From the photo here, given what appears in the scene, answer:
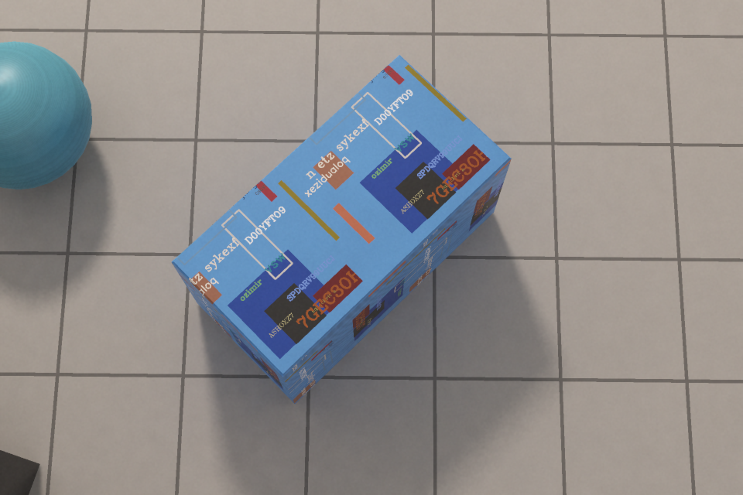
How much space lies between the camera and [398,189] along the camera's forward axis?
48.1 centimetres

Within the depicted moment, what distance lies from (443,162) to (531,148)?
9.5 centimetres

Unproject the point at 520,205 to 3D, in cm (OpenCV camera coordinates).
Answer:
(7.1, -2.0, 55.9)

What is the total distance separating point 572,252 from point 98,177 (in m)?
0.23

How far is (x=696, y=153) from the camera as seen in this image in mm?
566

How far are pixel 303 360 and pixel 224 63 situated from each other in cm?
18.1

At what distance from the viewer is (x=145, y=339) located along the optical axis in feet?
1.77

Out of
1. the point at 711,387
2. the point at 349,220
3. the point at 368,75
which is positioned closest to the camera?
the point at 349,220

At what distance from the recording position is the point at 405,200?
48.0 centimetres

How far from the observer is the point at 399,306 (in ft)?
1.79

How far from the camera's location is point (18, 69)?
508 mm

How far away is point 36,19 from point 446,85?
206mm

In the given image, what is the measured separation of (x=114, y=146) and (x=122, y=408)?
127mm

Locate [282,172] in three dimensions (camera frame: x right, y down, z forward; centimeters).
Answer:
(-3.6, -3.1, 48.3)

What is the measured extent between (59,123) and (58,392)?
0.12 m

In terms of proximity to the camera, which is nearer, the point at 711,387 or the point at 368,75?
the point at 711,387

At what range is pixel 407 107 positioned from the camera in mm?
491

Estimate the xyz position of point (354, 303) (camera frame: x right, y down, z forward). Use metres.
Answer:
(-0.007, 0.022, 0.468)

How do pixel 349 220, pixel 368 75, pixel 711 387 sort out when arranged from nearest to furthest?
pixel 349 220 → pixel 711 387 → pixel 368 75

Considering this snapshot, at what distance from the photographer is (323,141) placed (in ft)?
1.60

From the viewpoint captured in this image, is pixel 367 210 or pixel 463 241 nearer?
pixel 367 210

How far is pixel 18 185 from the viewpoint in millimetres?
527
